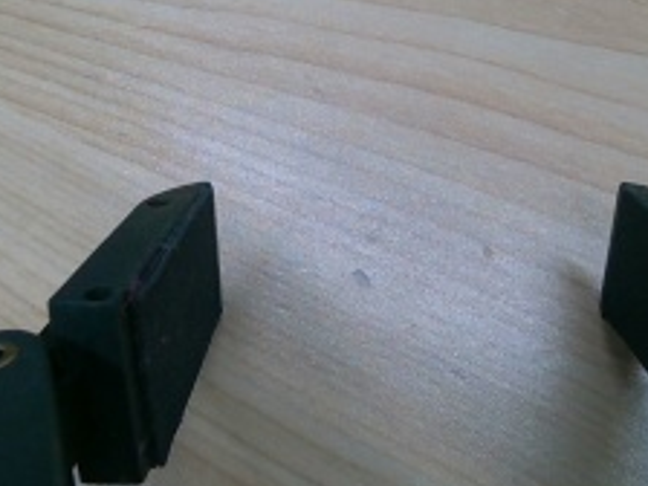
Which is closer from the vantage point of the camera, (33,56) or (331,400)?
(331,400)

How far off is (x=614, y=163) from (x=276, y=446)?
7.9 centimetres

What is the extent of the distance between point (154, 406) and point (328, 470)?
3.6 cm

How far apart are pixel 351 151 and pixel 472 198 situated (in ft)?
0.081

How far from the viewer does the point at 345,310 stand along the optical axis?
0.350 ft

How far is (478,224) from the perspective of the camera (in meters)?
0.112

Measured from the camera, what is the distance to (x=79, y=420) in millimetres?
67

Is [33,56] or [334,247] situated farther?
[33,56]

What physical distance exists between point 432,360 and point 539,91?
60 mm

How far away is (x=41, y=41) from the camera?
13.5 centimetres

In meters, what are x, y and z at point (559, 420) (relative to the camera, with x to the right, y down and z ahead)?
(0.037, 0.028, 0.097)

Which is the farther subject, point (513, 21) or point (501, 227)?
point (513, 21)

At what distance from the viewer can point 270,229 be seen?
0.114 metres

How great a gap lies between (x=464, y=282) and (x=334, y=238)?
2.4 centimetres

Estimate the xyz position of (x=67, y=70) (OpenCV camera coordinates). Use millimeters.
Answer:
(-53, -36, 132)

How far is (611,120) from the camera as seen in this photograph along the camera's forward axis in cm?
11.9

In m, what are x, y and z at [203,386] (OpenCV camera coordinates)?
(-0.019, 0.023, 0.103)

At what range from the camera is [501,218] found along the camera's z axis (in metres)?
0.112

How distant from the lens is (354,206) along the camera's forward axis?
115mm

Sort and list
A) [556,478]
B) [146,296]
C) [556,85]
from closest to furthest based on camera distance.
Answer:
1. [146,296]
2. [556,478]
3. [556,85]

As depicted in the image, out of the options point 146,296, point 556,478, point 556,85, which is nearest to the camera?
point 146,296

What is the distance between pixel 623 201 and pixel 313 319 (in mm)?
52

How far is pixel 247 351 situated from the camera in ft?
0.344
